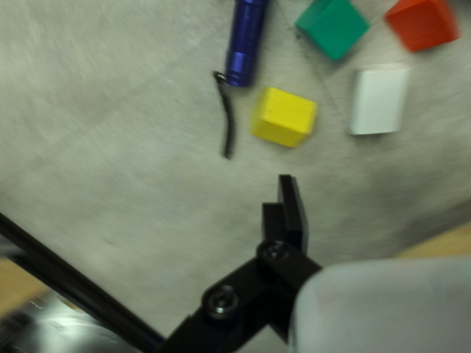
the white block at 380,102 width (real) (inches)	1.6
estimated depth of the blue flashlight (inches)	9.9
